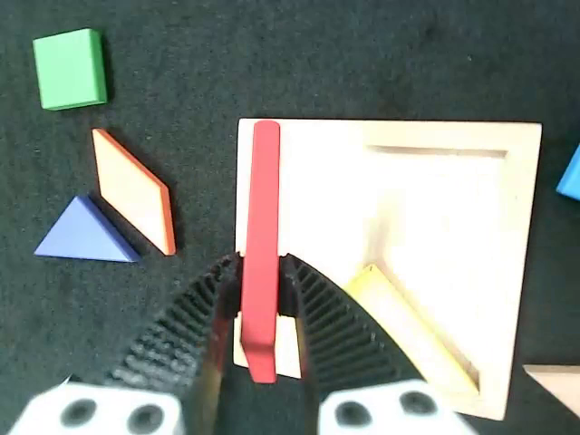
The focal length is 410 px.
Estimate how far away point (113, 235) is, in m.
0.222
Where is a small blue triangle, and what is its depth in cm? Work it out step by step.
Pixel: (83, 235)
Opposite edges: (86, 258), (90, 201)
Size in pixels = √((90 - 86)² + (258 - 201)²) = 57 px
True size ≈ 3.1 cm
Depth = focal length × true size / size in pixels = 410 × 3.1 / 57 = 22.3 cm
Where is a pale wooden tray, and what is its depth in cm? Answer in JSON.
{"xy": [421, 199], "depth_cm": 17.3}
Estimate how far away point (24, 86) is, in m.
0.237
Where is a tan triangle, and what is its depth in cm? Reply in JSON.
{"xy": [560, 380], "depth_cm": 16.3}
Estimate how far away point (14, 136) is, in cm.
24.4
